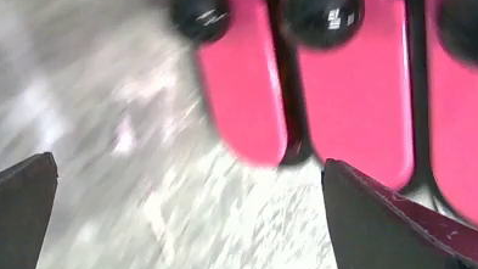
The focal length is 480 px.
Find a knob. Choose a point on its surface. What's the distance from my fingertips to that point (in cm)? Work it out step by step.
Where the fingertips would meet: at (188, 168), depth ≈ 14.9 cm
Knob: at (321, 10), depth ≈ 17.0 cm
Ahead = object depth - fingertip depth = 17.0 - 14.9 = 2.1 cm
Right of the fingertips ≈ 4.7 cm
Down from the fingertips ≈ -5.4 cm
Straight-line distance = √(ahead² + right² + down²) = √(2.1² + 4.7² + (-5.4)²) = 7.5 cm
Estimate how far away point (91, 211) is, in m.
0.232
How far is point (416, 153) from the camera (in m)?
0.205
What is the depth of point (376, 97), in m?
0.197
